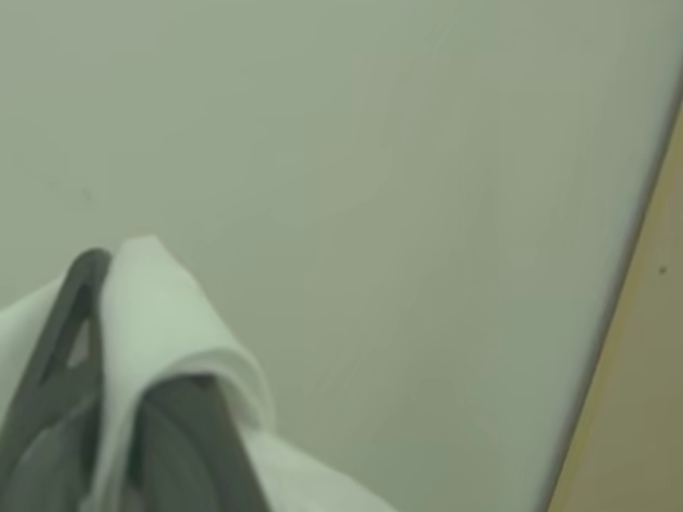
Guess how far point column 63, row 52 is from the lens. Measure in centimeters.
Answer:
63.0 cm.
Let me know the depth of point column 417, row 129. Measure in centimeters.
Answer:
98.5 cm.
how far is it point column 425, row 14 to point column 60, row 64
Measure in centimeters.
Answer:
49.3 cm.
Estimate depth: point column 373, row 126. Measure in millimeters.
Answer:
937 mm.
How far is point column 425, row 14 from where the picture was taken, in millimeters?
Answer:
960 mm.
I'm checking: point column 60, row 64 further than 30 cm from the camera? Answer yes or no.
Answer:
Yes.
